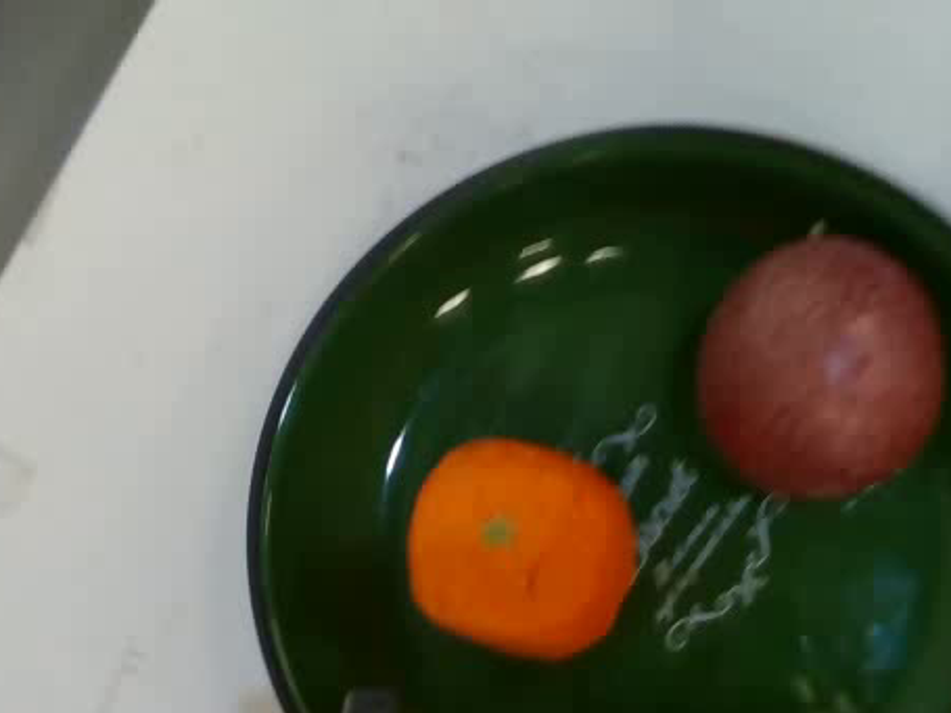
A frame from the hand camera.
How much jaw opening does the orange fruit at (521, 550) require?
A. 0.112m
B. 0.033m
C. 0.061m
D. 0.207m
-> C
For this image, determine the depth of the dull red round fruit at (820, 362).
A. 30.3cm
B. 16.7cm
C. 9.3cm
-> A
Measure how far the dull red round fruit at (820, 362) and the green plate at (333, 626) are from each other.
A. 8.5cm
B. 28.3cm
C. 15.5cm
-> C
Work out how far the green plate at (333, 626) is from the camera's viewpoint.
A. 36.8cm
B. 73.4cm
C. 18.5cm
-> A
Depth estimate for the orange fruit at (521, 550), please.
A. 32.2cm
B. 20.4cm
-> A
